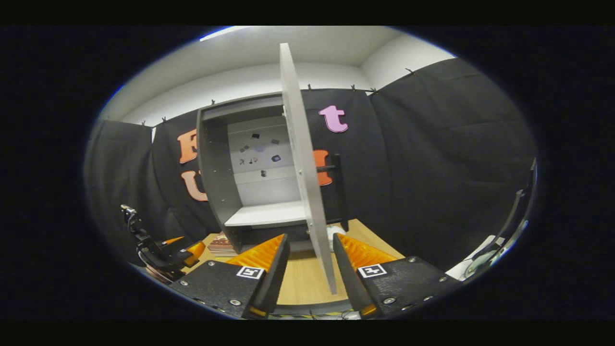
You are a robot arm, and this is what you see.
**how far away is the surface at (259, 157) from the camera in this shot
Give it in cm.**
About 94.6 cm

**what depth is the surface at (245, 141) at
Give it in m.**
About 0.911 m

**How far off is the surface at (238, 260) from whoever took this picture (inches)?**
About 3.4 in

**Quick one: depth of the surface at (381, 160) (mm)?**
About 1174 mm

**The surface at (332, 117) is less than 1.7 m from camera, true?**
Yes

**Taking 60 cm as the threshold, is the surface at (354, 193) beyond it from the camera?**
Yes

